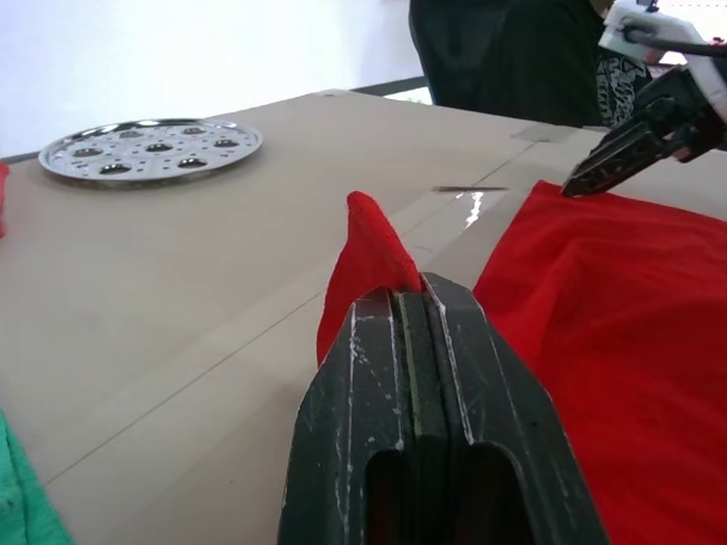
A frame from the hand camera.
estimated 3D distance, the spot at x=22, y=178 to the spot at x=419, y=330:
519 millimetres.
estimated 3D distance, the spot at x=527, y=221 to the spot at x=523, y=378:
310 millimetres.
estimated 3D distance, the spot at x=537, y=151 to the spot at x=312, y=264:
343 millimetres.
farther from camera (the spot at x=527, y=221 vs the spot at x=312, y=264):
The spot at x=527, y=221.
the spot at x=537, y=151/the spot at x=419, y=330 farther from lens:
The spot at x=537, y=151.
